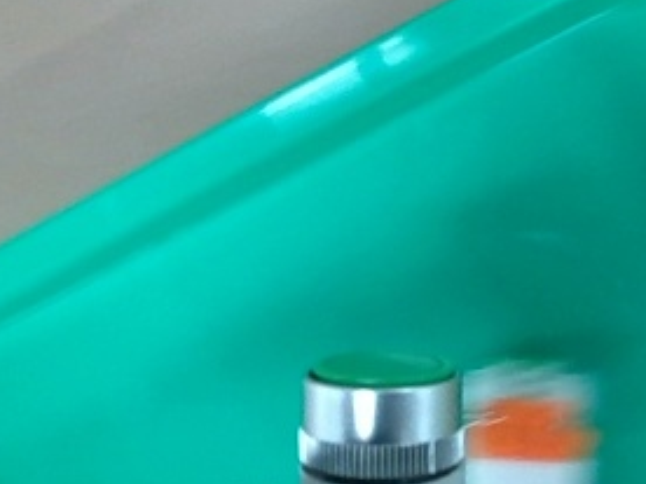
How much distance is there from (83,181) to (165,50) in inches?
1.97

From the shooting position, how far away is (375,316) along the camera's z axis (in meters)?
0.291

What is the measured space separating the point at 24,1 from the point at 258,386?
0.458 feet

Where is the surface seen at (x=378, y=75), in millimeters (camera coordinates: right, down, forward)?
(15, -44, 240)

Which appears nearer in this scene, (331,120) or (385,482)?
(385,482)

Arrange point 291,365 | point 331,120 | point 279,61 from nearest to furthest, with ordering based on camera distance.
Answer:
point 331,120 < point 279,61 < point 291,365

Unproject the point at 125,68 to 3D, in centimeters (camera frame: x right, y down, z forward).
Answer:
(-5.9, -5.2, 28.0)

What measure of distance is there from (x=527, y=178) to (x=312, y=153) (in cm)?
6.5

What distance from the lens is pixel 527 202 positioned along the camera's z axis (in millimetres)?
272

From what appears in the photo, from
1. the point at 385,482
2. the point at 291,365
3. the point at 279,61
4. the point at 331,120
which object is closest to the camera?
the point at 385,482

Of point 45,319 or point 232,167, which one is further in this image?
point 45,319

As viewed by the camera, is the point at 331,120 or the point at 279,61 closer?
the point at 331,120

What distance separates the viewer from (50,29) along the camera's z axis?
28.0 centimetres

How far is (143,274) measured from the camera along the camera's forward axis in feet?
0.979

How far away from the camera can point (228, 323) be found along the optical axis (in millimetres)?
299

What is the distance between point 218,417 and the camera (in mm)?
311

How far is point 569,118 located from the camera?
0.261 meters

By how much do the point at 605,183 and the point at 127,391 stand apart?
0.170 metres

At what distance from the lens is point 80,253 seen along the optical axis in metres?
0.269

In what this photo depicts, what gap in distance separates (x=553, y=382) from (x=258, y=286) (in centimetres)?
9.7

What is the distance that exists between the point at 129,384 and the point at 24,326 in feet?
0.127

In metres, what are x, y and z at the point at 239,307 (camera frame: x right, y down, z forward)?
(-0.026, 0.021, 0.297)

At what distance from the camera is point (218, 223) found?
0.289 metres
